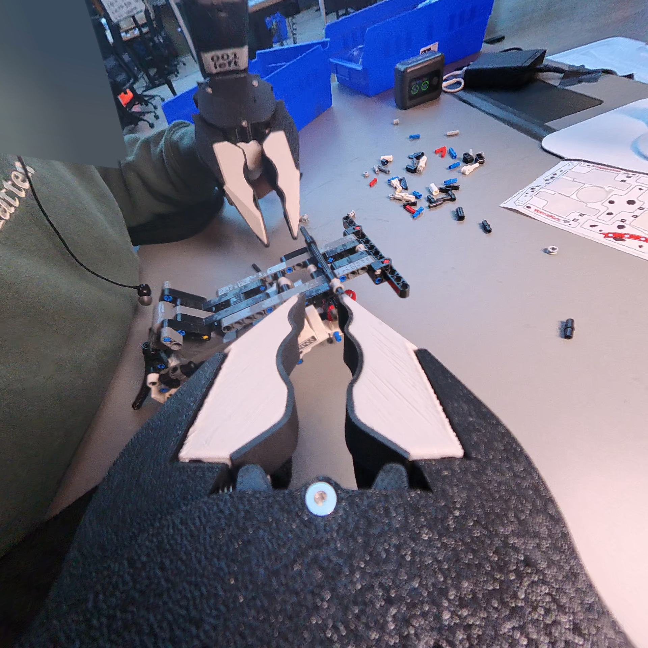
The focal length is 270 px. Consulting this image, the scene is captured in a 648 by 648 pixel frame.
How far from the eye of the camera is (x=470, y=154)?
13.91 inches

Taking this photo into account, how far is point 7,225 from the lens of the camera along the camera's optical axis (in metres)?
0.213

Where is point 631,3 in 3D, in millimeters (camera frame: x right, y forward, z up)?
(2710, 2392, 2820)

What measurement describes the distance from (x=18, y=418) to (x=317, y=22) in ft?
18.019

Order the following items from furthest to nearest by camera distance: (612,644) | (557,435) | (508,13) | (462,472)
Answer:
(508,13) → (557,435) → (462,472) → (612,644)

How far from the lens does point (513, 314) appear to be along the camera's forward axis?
0.219 meters

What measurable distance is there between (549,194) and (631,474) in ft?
0.858

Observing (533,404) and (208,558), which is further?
(533,404)

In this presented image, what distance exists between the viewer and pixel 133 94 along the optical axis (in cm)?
401.7

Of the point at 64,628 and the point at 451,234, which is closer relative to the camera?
the point at 64,628

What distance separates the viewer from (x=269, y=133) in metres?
0.267

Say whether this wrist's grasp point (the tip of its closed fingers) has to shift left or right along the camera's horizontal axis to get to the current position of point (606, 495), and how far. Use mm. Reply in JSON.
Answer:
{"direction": "right", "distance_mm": 151}

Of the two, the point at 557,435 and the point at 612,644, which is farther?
the point at 557,435

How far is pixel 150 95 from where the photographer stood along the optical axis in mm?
4176

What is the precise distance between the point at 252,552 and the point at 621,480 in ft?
0.680

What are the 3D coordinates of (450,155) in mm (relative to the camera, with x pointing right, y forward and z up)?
(175, 376, 232)

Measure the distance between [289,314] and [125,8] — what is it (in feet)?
8.761

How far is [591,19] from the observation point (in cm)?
240.1

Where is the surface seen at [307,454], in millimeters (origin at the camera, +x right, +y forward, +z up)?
(-11, 193, -93)

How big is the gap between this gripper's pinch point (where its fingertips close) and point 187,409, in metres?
0.095

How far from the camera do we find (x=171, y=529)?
0.047 m

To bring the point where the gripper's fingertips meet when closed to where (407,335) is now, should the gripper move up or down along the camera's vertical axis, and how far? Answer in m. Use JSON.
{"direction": "down", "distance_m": 0.024}

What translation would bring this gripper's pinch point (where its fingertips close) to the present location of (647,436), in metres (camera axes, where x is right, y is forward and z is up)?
(0.185, 0.003, -0.079)

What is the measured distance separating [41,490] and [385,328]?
290 millimetres

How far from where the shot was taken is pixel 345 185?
1.302 feet

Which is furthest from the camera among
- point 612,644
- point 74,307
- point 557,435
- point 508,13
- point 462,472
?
point 508,13

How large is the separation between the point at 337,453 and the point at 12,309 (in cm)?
26.0
